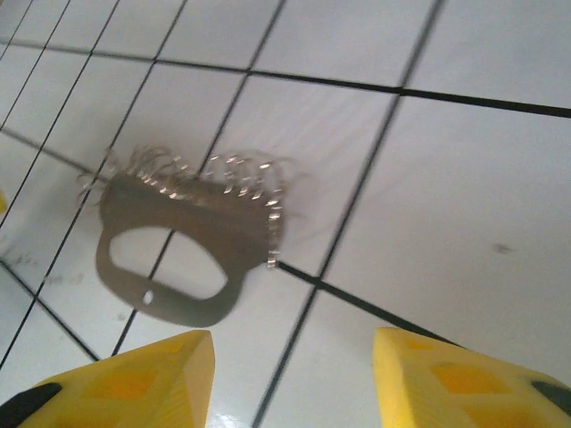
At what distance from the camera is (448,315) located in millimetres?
134

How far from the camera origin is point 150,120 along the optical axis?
255mm

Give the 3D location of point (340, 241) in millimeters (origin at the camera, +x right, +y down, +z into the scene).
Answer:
(25, 11, 163)

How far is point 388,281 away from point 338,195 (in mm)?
47

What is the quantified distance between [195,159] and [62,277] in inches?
5.26

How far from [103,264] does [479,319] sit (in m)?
0.220

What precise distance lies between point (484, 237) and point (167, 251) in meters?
0.166

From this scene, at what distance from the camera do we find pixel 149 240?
0.220 metres

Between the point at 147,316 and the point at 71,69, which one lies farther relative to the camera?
the point at 71,69

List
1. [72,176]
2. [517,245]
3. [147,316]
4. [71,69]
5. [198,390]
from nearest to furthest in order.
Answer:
[198,390], [517,245], [147,316], [72,176], [71,69]

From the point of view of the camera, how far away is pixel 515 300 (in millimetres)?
126

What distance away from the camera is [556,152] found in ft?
0.436

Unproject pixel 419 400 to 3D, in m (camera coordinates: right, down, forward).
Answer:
(0.024, 0.033, 0.062)

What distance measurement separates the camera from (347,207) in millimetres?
166

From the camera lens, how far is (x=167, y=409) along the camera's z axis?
6.3 centimetres

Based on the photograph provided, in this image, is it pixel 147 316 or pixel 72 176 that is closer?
pixel 147 316

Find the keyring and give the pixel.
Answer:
(174, 241)

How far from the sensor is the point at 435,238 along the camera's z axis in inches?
5.67
